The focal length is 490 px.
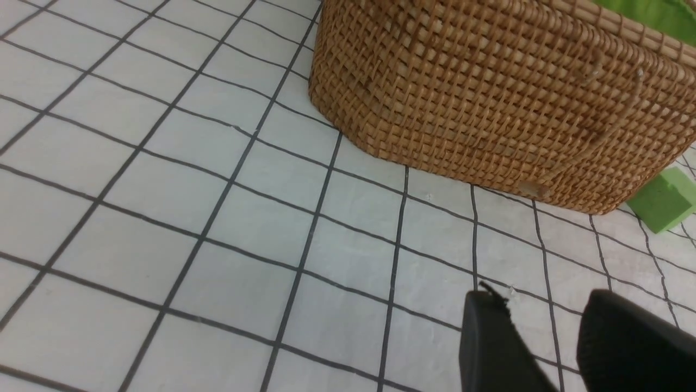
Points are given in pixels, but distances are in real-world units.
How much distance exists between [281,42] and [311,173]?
13.0cm

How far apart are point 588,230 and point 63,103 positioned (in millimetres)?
328

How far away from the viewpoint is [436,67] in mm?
264

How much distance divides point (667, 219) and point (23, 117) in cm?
41.0

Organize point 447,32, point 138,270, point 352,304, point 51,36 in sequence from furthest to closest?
1. point 51,36
2. point 447,32
3. point 352,304
4. point 138,270

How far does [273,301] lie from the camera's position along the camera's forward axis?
216 millimetres

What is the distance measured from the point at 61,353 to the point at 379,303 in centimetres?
13.1

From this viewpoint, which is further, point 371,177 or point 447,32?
point 371,177

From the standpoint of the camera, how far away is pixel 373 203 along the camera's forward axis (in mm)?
280

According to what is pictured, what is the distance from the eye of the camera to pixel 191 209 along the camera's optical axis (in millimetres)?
233

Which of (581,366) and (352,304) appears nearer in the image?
(581,366)

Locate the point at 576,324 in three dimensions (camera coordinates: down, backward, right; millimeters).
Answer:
(68, -274, 126)

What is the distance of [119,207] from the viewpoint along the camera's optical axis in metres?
0.221

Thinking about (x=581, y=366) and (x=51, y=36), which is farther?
(x=51, y=36)

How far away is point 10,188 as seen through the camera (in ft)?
0.682

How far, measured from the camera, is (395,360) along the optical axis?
8.57 inches

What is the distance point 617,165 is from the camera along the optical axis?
1.036 feet

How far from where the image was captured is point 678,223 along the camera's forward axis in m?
0.364

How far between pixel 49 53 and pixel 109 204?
0.113 metres

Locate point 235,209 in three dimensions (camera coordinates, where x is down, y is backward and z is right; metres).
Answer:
(0.004, -0.243, -0.057)

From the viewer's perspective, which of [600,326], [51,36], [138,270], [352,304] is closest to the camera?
[600,326]

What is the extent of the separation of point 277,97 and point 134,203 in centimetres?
12.3

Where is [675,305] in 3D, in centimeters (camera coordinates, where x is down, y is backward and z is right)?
(6.7, -31.9, 21.1)
